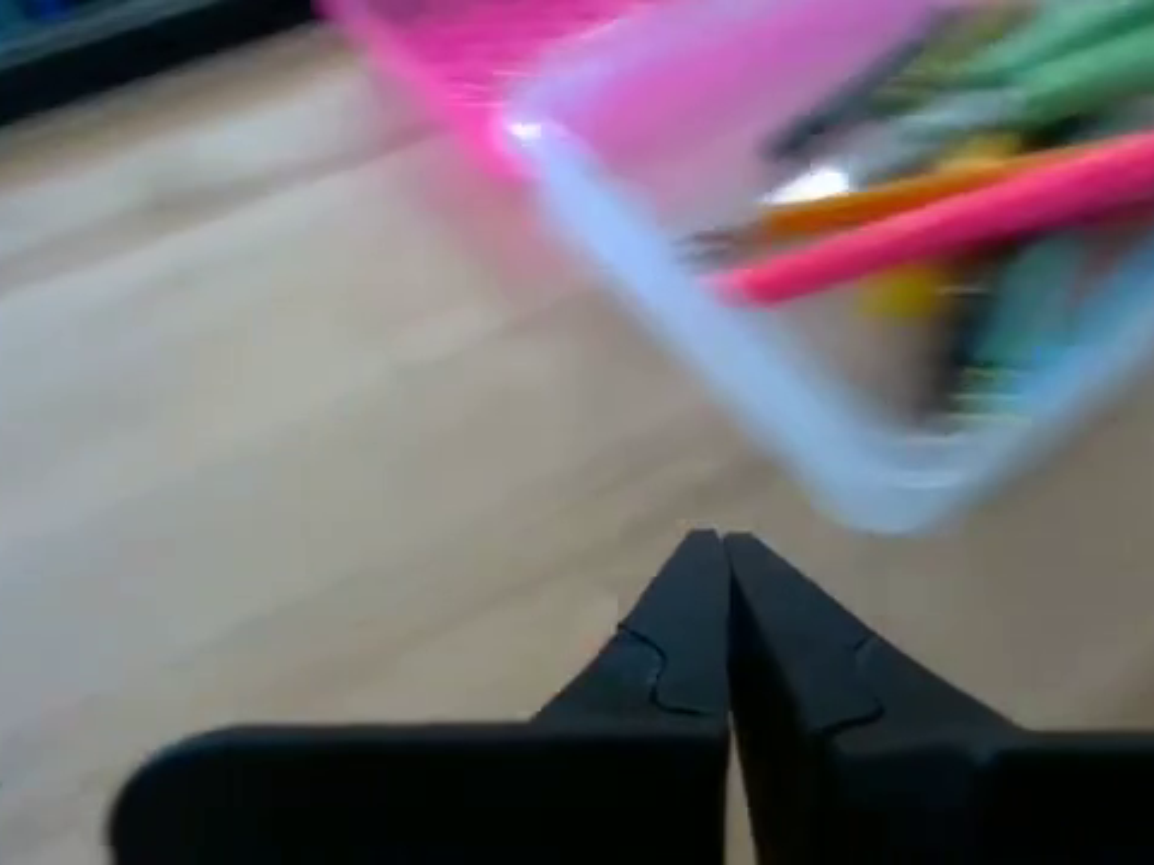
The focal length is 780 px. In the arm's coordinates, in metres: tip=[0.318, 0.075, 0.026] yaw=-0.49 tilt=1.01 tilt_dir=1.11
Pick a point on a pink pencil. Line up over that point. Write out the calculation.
Pink pencil: pixel (1128, 171)
Spot straight below the gripper: (729, 662)
Error right in the image ≈ 0.089 m
Error up in the image ≈ 0.093 m
Image right, in the arm's axes = (cos(yaw), sin(yaw)) = (cos(-0.49), sin(-0.49)) = (0.882, -0.471)
Image up, in the arm's axes = (-sin(yaw), cos(yaw)) = (0.471, 0.882)
Move = error right * image right + error up * image up = 0.089 * (0.882, -0.471) + 0.093 * (0.471, 0.882) = (0.122, 0.040) m
Goal = tip + move = (0.318, 0.075) + (0.122, 0.040) = (0.440, 0.115) m
Length of the move = sqrt(0.122^2 + 0.040^2) = 0.128 m
Lined up before moving (within 0.02 m)? 0.128 >= 0.02, so no
